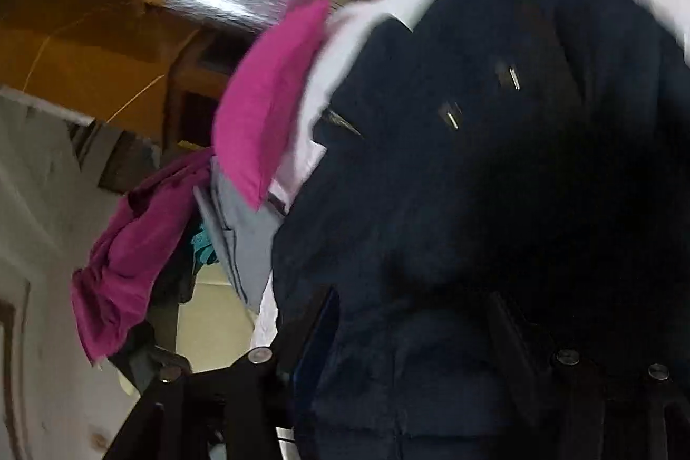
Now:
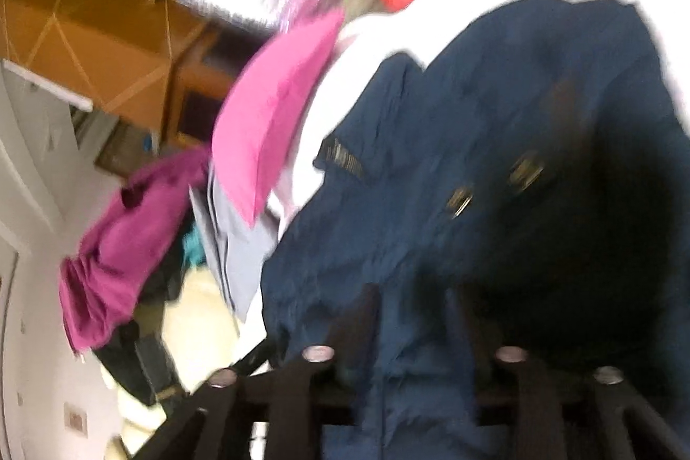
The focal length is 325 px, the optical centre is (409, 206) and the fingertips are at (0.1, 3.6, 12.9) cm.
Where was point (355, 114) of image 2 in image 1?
[347, 82]
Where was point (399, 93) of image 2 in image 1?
[386, 56]
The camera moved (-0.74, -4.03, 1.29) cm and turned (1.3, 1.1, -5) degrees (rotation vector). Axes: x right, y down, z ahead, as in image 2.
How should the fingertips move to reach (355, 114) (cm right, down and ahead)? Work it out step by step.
In image 1: (347, 82)
Lens distortion: too large to triangulate
Depth by eye ≈ 33.0 cm
Right of the camera ≈ -5.7 cm
Down from the camera ≈ -9.7 cm
Offset = (right, down, depth) - fingertips = (-5.7, -9.7, 33.0) - (0.1, 3.6, 12.9) = (-5.8, -13.3, 20.1) cm
Between the fingers? no
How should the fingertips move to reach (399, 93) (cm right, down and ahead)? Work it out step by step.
In image 1: (386, 56)
Lens distortion: too large to triangulate
Depth by eye ≈ 30.3 cm
Right of the camera ≈ -1.0 cm
Down from the camera ≈ -11.0 cm
Offset = (right, down, depth) - fingertips = (-1.0, -11.0, 30.3) - (0.1, 3.6, 12.9) = (-1.1, -14.6, 17.4) cm
Between the fingers? no
